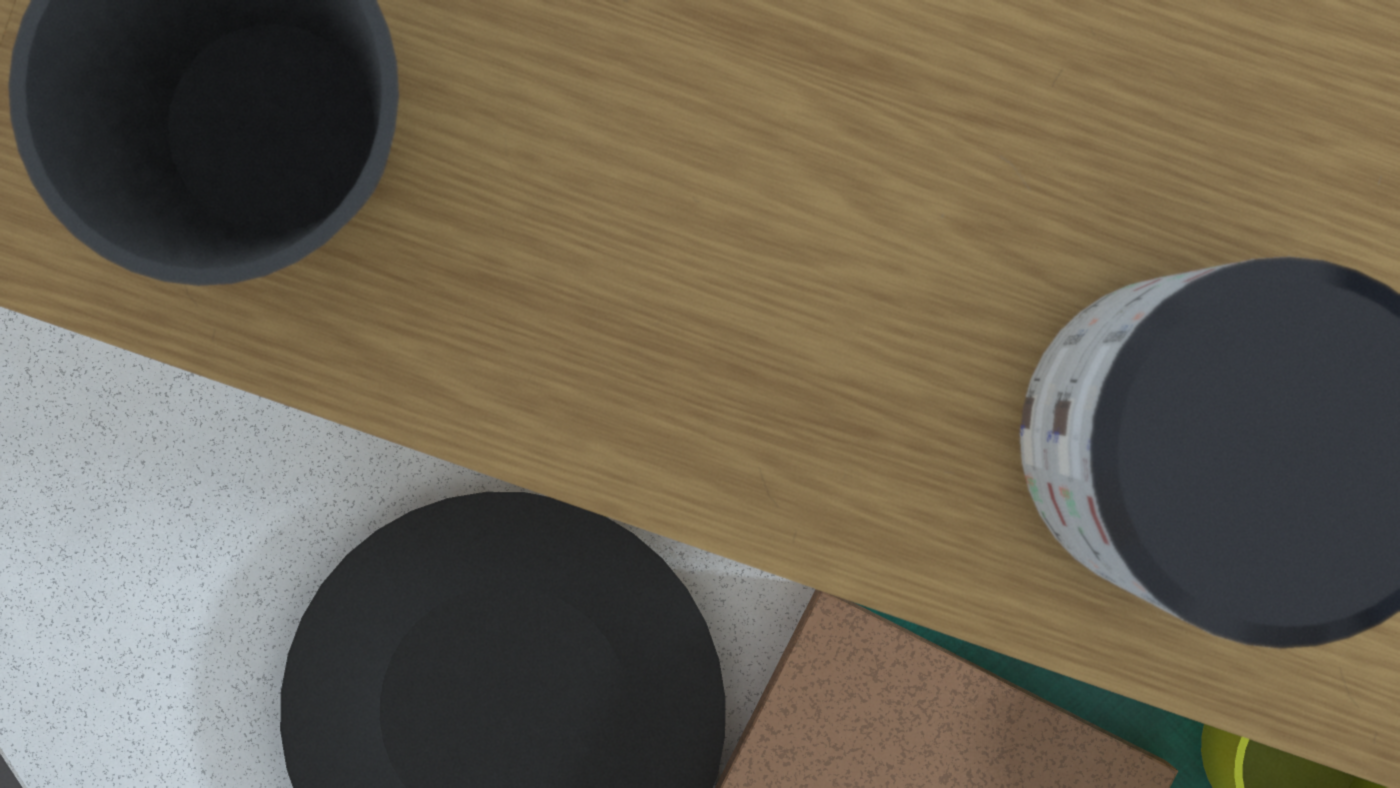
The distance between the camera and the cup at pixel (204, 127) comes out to 62.7 cm.
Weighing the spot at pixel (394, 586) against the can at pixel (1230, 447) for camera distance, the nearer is the can at pixel (1230, 447).
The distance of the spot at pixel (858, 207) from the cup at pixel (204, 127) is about 13.6 cm.
